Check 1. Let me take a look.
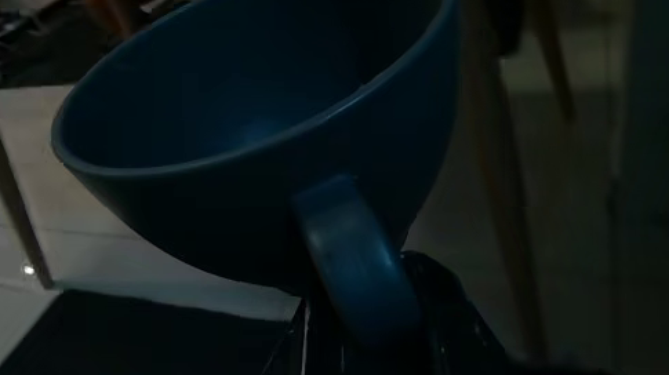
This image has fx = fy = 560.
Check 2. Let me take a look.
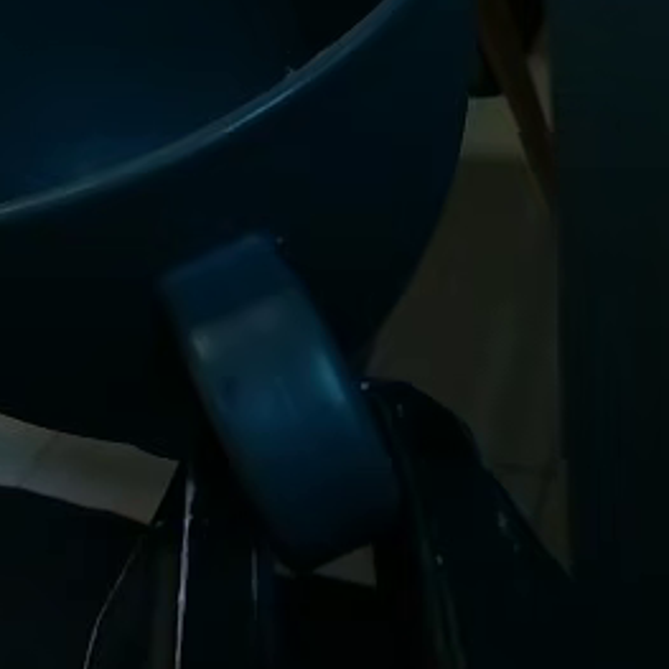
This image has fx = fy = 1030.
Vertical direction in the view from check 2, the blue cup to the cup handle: down.
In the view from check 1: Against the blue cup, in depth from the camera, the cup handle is closer.
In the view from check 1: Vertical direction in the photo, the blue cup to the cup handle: down.
